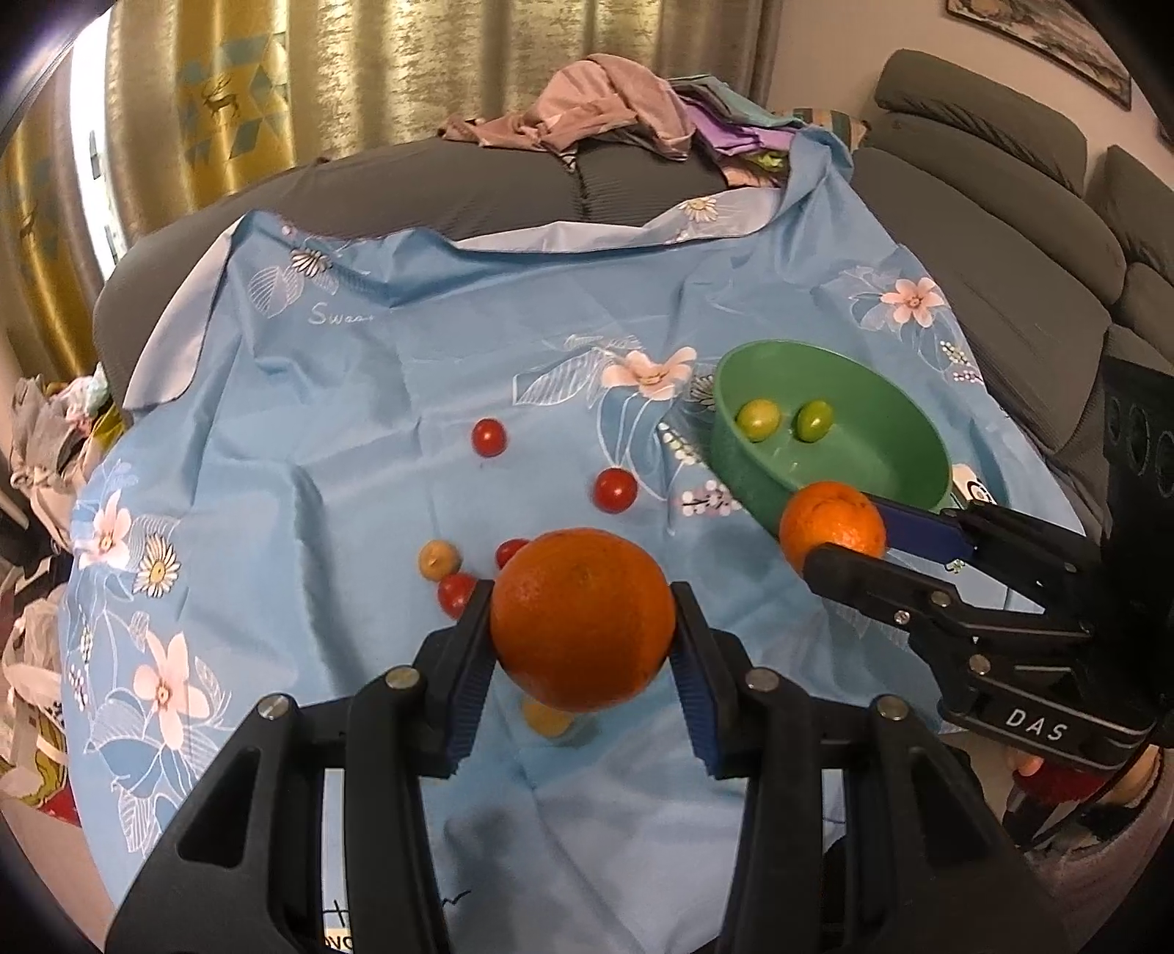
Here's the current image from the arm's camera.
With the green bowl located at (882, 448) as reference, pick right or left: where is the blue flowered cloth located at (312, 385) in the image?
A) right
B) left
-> B
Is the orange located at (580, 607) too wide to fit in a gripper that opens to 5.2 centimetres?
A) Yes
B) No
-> B
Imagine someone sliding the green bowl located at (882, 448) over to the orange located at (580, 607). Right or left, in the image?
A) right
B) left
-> B
